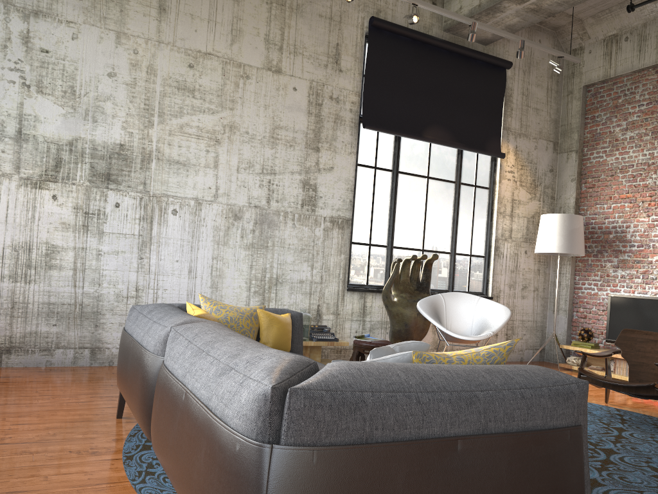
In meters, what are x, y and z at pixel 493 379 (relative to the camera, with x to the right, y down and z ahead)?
(0.56, 0.39, 1.94)

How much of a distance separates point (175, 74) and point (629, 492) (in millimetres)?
5683

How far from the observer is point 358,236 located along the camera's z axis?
7554 millimetres

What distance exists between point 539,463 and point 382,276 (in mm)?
5898

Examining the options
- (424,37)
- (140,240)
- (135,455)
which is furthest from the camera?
(424,37)

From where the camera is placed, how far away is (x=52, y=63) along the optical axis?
5.70m

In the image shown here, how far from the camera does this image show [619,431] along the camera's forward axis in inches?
186

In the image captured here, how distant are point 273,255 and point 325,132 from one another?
1.71 meters

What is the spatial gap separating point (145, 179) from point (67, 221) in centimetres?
91

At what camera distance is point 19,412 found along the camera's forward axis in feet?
13.2

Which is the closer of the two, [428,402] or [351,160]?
[428,402]

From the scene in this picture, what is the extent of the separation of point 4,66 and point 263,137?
271 cm

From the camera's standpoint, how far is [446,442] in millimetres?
1718

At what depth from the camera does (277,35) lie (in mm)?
6841

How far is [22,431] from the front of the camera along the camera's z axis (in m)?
3.60

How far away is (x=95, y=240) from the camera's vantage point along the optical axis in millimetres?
5922

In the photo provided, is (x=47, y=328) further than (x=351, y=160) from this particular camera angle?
No

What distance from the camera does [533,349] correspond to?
9008mm

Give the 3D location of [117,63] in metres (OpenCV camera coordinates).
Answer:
(-2.23, -2.12, 5.99)

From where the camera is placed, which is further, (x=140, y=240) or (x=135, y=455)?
(x=140, y=240)

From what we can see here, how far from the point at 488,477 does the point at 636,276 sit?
7.30 metres

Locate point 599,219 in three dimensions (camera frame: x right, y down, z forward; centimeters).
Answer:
(407, -69, 856)

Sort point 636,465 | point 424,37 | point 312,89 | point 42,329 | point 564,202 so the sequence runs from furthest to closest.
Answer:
point 564,202 → point 424,37 → point 312,89 → point 42,329 → point 636,465
